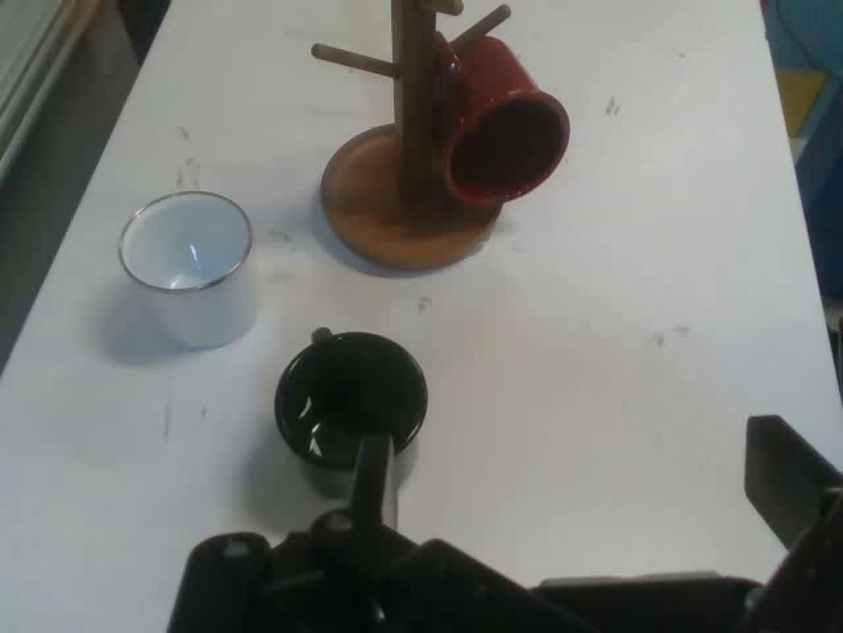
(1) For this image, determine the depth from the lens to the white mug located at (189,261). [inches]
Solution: about 22.6 inches
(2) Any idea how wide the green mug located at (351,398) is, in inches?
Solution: about 3.6 inches
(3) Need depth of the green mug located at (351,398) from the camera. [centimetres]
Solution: about 51.7 centimetres
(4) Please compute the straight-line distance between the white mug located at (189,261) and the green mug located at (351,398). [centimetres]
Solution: about 16.3 centimetres
